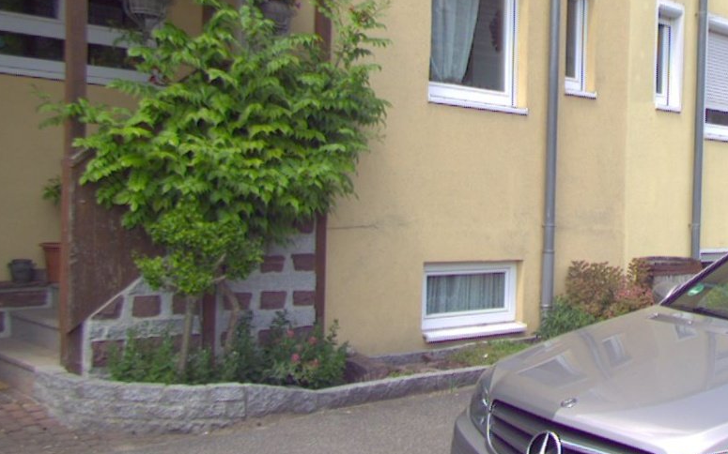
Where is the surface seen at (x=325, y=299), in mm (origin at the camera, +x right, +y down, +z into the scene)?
(-263, 519, 7110)

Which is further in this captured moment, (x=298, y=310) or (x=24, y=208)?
(x=24, y=208)

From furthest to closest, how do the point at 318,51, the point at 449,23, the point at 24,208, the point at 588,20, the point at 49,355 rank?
the point at 588,20 → the point at 449,23 → the point at 24,208 → the point at 318,51 → the point at 49,355

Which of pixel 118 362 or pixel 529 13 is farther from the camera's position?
pixel 529 13

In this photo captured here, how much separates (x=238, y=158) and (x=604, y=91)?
4.56 m

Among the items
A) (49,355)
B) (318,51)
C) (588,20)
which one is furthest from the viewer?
(588,20)

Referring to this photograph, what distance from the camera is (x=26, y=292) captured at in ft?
23.8

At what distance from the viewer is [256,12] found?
5876 mm

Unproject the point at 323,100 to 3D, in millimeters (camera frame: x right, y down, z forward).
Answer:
(-245, -810, 6355)

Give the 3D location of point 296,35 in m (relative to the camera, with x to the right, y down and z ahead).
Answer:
(-0.44, -1.26, 6.53)

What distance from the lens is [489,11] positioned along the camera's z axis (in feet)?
30.4

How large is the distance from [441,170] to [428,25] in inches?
49.6

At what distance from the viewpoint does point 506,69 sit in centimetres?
856

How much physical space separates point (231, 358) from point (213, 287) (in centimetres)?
49

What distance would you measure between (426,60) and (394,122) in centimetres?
59

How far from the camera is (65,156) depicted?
19.6 ft

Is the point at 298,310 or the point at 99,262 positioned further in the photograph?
the point at 298,310

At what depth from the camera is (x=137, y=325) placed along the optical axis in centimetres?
621

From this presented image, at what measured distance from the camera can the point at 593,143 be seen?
9142 millimetres

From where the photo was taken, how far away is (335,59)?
6.69 meters

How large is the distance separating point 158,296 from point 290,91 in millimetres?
1555

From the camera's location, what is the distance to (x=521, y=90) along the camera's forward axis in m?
8.59

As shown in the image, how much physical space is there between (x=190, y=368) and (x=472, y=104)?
11.2ft
